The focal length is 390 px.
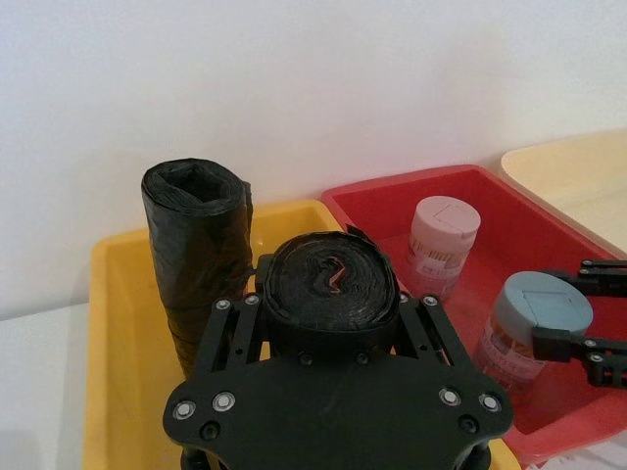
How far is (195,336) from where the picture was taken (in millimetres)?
211

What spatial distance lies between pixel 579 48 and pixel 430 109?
18.8 centimetres

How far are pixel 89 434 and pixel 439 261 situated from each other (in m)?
0.27

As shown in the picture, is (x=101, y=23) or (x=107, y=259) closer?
(x=101, y=23)

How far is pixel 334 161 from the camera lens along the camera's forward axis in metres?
0.36

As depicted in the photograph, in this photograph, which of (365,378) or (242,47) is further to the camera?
(242,47)

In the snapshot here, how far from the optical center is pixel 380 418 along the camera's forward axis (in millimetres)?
107

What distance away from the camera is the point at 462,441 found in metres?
0.10

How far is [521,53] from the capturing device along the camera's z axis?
368mm

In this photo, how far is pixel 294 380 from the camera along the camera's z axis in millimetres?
119

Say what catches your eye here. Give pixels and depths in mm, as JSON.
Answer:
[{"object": "blue-grey lid", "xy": [538, 306], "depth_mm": 241}]

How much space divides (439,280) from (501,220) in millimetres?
116

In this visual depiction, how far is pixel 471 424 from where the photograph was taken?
0.11 meters

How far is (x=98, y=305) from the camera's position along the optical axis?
255mm

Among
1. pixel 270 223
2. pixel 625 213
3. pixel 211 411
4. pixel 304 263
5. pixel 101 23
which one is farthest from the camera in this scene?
pixel 625 213

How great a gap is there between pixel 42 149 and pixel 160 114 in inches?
3.19

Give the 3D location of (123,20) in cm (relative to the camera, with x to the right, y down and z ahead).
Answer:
(-11.5, -13.2, 23.3)

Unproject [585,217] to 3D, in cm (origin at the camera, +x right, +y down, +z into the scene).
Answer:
(36.0, -2.5, 50.4)
